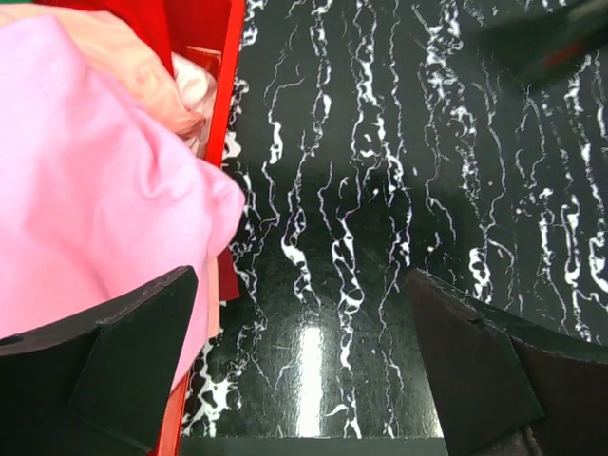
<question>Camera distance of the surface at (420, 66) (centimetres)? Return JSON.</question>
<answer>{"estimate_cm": 48.6}</answer>
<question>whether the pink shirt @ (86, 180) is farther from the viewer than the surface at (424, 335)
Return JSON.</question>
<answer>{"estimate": true}</answer>
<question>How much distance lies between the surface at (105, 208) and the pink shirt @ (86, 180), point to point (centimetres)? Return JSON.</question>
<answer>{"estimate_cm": 2.4}</answer>
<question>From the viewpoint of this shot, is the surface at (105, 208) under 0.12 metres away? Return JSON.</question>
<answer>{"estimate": false}</answer>
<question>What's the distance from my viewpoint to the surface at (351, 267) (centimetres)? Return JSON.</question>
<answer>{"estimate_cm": 39.7}</answer>
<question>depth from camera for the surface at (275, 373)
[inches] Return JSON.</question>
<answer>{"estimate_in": 14.0}</answer>
